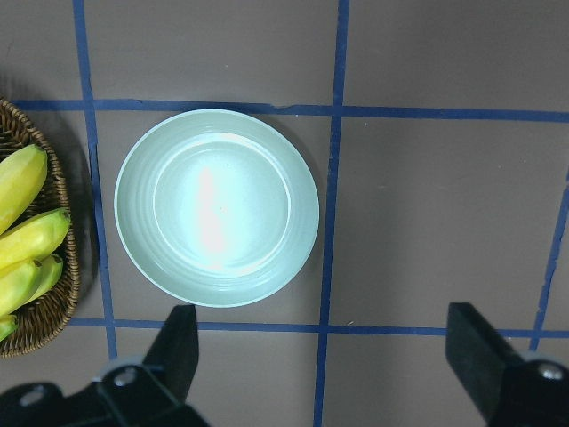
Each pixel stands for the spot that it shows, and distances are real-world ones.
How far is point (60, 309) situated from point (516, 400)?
448 millimetres

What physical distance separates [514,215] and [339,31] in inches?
10.06

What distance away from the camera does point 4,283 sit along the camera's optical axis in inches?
14.43

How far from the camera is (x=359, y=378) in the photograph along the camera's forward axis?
0.483 meters

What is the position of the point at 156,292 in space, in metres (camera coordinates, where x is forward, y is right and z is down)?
(0.454, -0.147, 0.087)

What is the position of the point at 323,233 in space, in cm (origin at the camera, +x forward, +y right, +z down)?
(43.4, 3.3, 2.2)

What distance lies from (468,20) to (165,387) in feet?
1.305

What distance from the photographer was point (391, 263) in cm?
44.3

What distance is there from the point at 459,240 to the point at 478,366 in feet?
1.111

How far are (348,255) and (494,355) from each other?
13.02 inches

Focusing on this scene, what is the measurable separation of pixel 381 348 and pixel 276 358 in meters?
0.120

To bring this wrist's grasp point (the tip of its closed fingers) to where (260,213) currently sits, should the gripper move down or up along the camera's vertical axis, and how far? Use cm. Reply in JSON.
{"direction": "up", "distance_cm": 3.7}

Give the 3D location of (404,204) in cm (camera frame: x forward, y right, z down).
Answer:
(42.5, 11.6, -0.8)

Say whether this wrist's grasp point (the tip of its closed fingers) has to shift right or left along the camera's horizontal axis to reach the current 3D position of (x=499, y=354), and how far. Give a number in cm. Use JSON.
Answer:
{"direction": "right", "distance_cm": 4.3}

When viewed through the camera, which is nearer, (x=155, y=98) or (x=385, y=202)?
(x=155, y=98)

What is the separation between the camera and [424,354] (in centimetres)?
47.4

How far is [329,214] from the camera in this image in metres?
0.428

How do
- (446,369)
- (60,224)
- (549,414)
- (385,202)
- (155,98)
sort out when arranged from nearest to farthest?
(549,414)
(60,224)
(155,98)
(385,202)
(446,369)

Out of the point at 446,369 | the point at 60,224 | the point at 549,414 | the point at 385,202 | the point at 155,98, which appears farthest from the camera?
the point at 446,369

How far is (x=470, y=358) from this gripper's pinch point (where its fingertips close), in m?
0.055

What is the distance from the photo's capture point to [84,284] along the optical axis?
45.2 centimetres

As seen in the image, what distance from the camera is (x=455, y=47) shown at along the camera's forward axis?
15.10 inches

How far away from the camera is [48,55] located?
38.8 centimetres

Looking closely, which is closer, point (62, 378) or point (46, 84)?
point (46, 84)

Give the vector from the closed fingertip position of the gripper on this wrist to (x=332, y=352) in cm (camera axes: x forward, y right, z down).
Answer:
(31.5, 3.6, 12.1)

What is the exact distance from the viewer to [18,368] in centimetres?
48.3

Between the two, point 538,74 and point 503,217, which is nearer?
point 538,74
